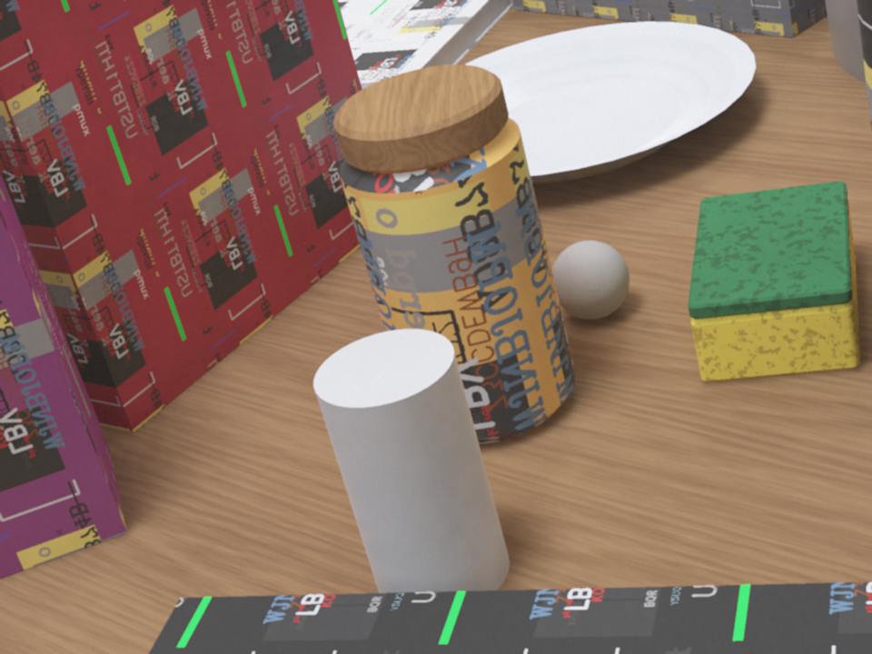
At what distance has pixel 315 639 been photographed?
0.493 m

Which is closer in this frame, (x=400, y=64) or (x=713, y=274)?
(x=713, y=274)

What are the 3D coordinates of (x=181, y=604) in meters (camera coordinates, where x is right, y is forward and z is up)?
(-0.082, 0.525, -0.089)

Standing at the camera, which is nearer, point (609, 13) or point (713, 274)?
point (713, 274)

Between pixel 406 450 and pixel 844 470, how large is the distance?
0.148m

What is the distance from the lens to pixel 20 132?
59.7cm

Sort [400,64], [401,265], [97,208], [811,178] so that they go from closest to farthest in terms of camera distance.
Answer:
[401,265] → [97,208] → [811,178] → [400,64]

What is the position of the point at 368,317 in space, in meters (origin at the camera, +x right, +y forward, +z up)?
(-0.029, 0.699, 0.004)

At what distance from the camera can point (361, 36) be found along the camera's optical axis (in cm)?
97.8

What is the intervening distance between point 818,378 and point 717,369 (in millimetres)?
36

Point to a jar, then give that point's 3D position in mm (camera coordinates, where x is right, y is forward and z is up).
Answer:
(458, 237), at (7, 546, 30)

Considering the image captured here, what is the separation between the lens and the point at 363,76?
0.915 meters

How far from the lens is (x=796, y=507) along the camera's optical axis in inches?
20.41

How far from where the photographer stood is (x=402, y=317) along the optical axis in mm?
569

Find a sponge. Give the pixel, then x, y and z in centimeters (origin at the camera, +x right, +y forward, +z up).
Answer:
[775,283], at (11.9, 57.6, 1.5)

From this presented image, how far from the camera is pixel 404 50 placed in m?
0.937

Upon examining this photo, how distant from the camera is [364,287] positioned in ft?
2.376

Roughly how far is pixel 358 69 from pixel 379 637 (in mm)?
501

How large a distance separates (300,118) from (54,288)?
14.3cm
